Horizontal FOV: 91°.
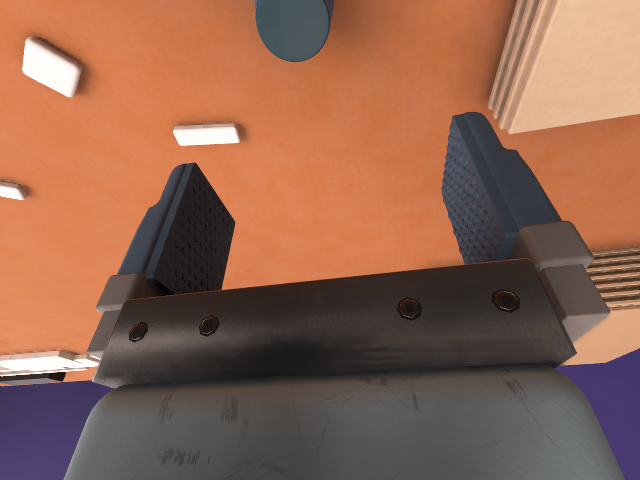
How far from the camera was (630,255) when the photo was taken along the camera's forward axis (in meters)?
0.491

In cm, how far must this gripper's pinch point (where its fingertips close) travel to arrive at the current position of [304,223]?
29.5

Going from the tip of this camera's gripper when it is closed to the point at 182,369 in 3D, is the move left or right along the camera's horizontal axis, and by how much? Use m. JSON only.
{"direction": "left", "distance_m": 0.030}

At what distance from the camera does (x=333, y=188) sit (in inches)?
14.51

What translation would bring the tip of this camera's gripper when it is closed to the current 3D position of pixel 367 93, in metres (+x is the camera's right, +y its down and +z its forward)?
(0.040, -0.102, 0.144)

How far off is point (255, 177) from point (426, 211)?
222mm

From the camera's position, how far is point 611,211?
16.40 inches

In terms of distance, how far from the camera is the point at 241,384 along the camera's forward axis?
0.201ft

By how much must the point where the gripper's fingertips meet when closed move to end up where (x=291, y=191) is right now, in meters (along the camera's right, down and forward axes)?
(-0.036, -0.032, 0.242)

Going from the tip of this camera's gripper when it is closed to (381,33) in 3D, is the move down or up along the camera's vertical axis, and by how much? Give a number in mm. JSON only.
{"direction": "up", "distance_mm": 129}

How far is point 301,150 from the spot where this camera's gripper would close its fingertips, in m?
0.205

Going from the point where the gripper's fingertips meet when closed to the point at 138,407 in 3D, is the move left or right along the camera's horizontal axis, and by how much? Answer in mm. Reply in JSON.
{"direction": "left", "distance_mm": 37}

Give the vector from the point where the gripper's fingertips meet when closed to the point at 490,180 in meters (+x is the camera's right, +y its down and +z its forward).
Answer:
(0.045, 0.009, -0.043)

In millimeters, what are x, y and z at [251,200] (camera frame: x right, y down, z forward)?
(-84, -48, 383)

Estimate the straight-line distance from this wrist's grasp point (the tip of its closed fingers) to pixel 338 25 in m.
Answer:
0.166

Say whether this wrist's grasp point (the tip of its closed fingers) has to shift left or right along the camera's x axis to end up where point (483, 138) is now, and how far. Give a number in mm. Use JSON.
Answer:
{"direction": "right", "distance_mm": 48}

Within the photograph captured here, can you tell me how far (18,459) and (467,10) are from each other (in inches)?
82.69

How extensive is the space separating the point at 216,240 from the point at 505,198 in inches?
4.07

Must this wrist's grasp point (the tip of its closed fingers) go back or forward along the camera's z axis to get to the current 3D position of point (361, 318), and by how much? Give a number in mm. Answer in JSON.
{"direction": "back", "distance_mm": 66}

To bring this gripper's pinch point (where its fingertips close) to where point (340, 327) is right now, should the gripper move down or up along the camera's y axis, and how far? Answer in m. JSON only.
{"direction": "down", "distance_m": 0.043}
